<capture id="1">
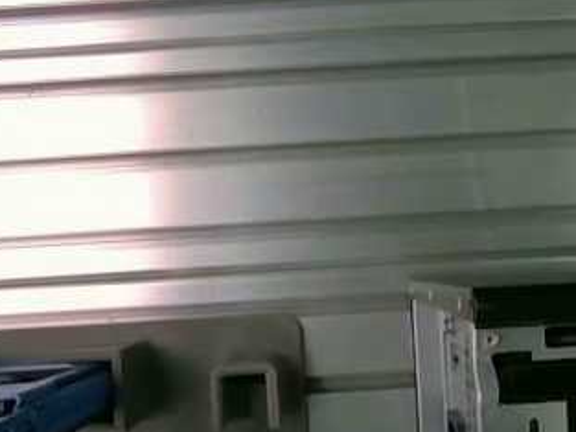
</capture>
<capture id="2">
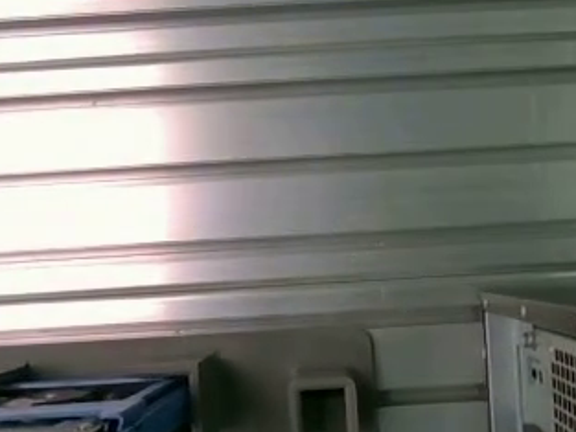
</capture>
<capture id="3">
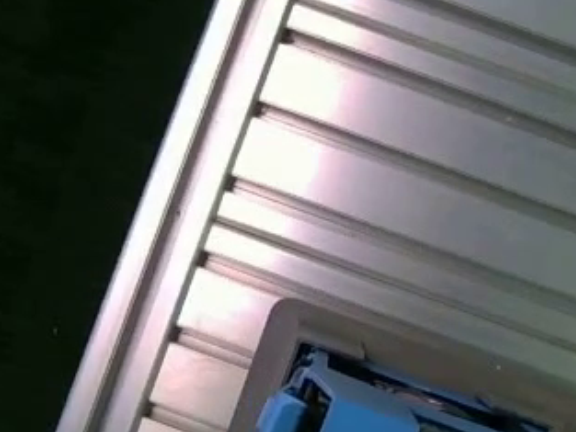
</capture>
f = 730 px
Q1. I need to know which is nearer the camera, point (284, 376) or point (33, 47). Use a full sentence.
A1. Between point (284, 376) and point (33, 47), the lens is nearest to point (284, 376).

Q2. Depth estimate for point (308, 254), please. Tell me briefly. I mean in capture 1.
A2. From the lens, point (308, 254) is about 37.3 cm away.

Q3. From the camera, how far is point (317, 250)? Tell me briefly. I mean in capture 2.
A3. Judging by eye, point (317, 250) is 36.9 cm from the camera.

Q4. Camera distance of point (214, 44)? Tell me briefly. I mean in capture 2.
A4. The range from the camera to point (214, 44) is 37.9 cm.

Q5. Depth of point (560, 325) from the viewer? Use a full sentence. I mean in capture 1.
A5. From where the picture was taken, point (560, 325) is about 19.9 cm away.

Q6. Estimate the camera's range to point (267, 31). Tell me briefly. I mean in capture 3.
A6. Measured from the camera, point (267, 31) is 37.1 cm away.

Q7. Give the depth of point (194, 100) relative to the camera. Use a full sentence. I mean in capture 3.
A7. The distance from the camera to point (194, 100) comes out to 37.1 cm.

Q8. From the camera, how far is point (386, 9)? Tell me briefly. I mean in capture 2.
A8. Along the camera's viewing axis, point (386, 9) is 37.5 cm out.

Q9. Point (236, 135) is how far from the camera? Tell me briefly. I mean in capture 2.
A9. The z-distance from the camera to point (236, 135) is 37.5 cm.

